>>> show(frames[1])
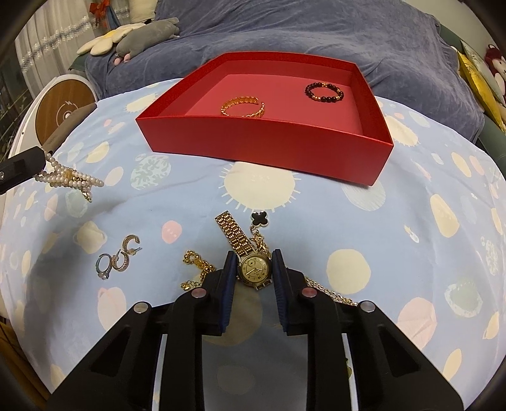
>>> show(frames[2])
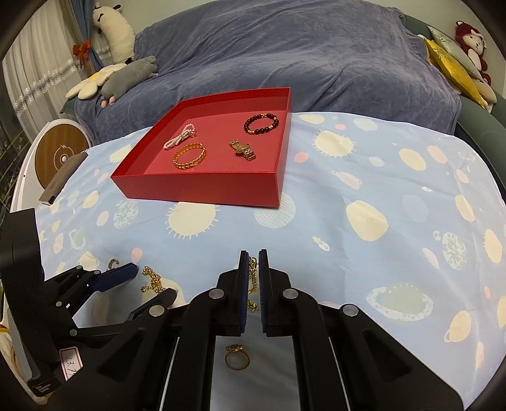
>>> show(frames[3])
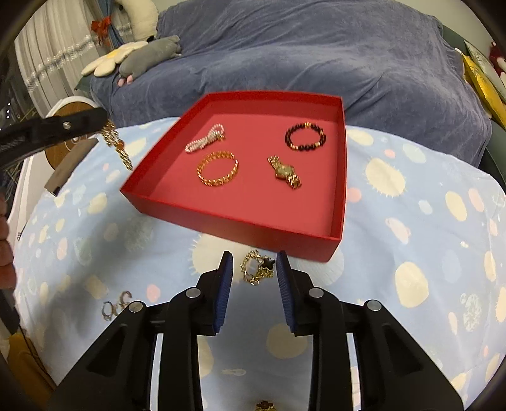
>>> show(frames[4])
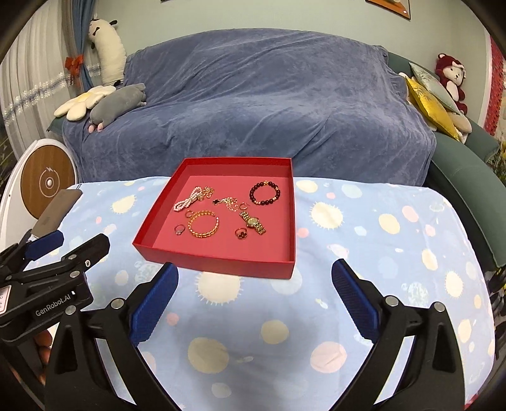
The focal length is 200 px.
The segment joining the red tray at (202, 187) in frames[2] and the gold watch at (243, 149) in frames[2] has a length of 9.2 cm.
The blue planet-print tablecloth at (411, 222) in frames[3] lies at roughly 17.2 cm from the camera.
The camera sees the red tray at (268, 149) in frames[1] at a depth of 15.6 cm.
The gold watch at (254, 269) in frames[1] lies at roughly 11.9 cm from the camera.
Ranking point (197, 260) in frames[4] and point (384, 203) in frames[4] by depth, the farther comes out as point (384, 203) in frames[4].
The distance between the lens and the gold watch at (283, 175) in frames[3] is 22.0 cm.
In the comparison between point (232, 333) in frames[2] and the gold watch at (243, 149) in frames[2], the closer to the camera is point (232, 333) in frames[2].
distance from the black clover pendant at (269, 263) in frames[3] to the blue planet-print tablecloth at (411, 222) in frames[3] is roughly 17.4 cm
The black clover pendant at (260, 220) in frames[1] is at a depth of 14.5 cm.
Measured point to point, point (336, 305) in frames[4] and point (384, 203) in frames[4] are 26.0 cm apart.
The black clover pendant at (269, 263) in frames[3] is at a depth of 17.5 cm.
